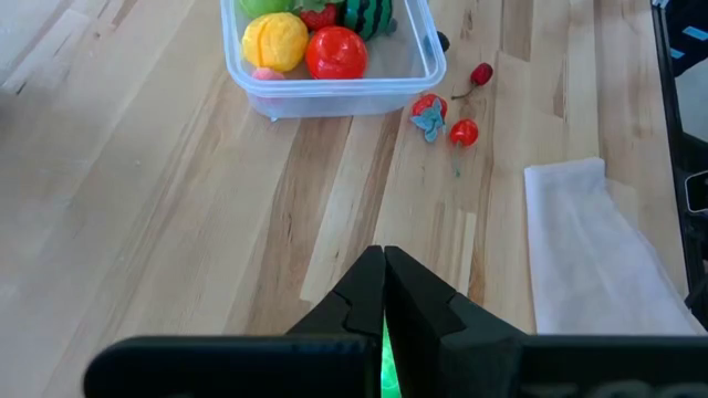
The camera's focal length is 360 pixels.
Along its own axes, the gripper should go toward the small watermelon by 10 millimeters to the left and 103 millimeters up.
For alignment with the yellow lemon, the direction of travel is left.
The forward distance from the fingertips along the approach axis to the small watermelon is 272 millimeters.
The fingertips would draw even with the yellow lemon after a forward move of 238 millimeters.
